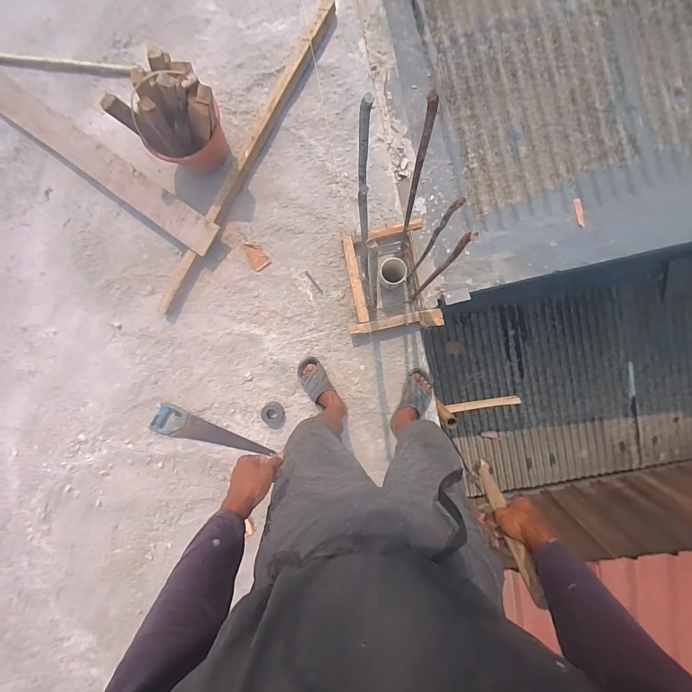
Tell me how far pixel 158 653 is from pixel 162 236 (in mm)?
1470

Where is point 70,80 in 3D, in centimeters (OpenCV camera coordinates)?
(-116.0, -111.9, 146.9)

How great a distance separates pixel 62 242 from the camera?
1506 millimetres

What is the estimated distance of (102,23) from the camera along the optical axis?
1.389m

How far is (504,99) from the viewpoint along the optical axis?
177.5cm

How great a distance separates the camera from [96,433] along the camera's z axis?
1.591 metres

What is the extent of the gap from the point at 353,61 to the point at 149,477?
1966mm

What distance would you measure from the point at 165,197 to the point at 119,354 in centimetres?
72.3

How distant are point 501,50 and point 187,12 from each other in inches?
59.86

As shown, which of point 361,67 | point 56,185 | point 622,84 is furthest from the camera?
point 622,84

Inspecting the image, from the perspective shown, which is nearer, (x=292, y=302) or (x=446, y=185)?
(x=292, y=302)

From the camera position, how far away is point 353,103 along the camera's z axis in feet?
4.420

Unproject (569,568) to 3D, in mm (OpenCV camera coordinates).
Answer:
(301, 299, 471)

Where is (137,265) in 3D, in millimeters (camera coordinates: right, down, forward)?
(-894, -344, 1495)

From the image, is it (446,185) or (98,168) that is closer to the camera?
(98,168)

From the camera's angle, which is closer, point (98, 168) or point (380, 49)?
point (98, 168)

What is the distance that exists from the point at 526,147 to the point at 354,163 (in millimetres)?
1031

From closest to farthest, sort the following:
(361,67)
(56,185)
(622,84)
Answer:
(361,67) < (56,185) < (622,84)

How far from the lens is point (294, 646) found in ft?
0.737

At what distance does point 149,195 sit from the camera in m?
1.387

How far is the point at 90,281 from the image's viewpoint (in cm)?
152.7

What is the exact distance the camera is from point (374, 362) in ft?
4.865

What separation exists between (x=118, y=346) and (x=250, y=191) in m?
0.903
